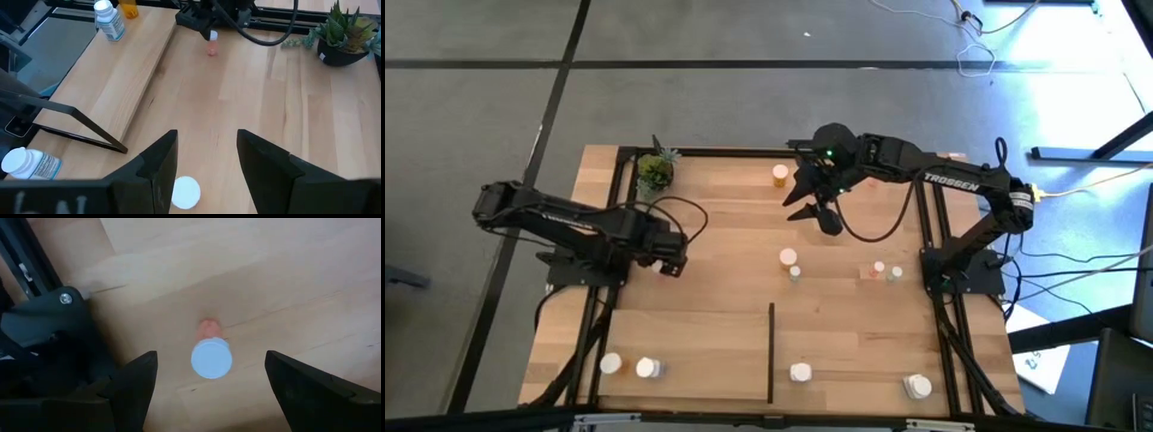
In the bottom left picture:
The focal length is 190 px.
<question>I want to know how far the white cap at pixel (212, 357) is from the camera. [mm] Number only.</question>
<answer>123</answer>
